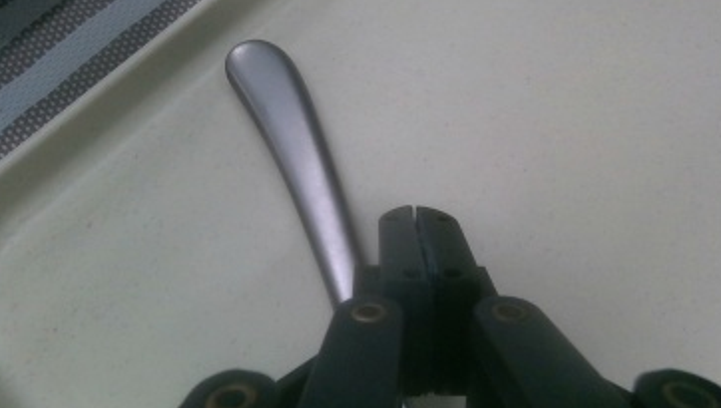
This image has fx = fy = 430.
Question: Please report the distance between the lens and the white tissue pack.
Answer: I don't see the white tissue pack anywhere in the frame.

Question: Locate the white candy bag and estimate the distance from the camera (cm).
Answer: I can't spot any white candy bag.

Question: Compute the depth of the metal cutlery handle in camera coordinates.
Answer: Somewhere near 12.0 centimetres.

Question: Please determine how far apart the point at (680, 291) and the point at (172, 68) are.
Answer: It's about 15.4 centimetres.

